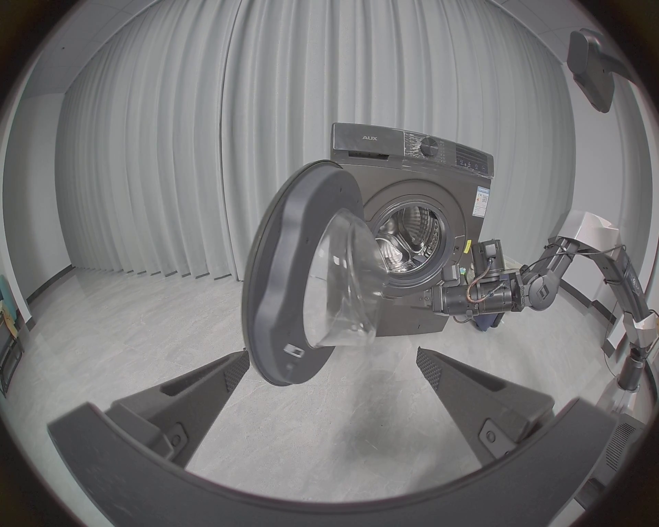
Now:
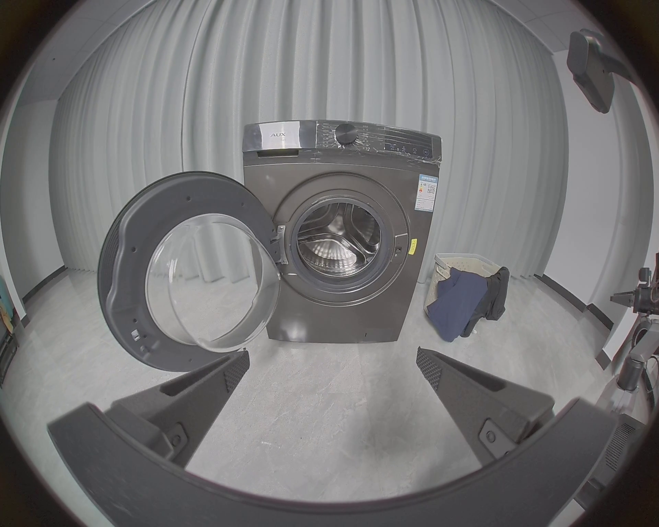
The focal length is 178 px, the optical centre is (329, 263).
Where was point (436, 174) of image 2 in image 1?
[488, 187]
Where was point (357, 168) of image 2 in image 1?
[434, 178]
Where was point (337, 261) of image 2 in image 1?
[388, 259]
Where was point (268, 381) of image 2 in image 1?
[337, 376]
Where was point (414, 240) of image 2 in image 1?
[469, 241]
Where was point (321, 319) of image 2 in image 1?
[383, 313]
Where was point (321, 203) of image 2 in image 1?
[402, 205]
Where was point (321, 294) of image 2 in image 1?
[389, 289]
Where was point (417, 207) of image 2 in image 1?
[474, 213]
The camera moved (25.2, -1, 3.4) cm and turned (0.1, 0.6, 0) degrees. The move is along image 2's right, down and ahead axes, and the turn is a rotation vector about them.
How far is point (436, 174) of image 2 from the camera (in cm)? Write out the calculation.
Match in image 1: (488, 187)
Lens distortion: too large to triangulate
Depth by eye ≈ 45.5 cm
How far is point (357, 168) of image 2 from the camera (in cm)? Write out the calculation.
Match in image 1: (434, 178)
Lens distortion: too large to triangulate
Depth by eye ≈ 45.5 cm
